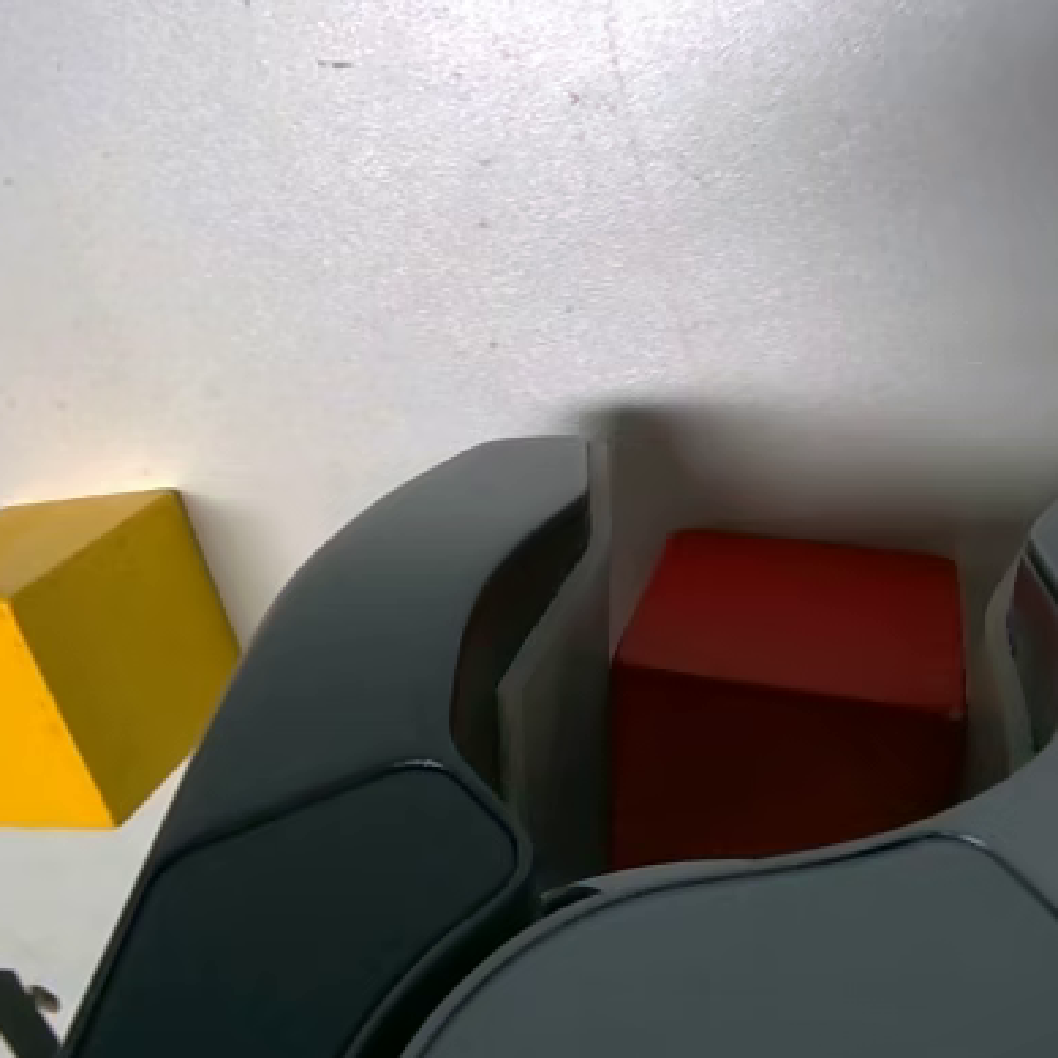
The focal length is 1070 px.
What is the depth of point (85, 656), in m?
0.158
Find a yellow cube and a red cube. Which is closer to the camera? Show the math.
Yellow cube: at (39, 664), depth ~ 15.0 cm
Red cube: at (787, 678), depth ~ 11.6 cm
Compare the depths: 11.6 < 15.0
Answer: red cube
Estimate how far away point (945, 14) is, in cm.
11.5
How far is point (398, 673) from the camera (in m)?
0.085
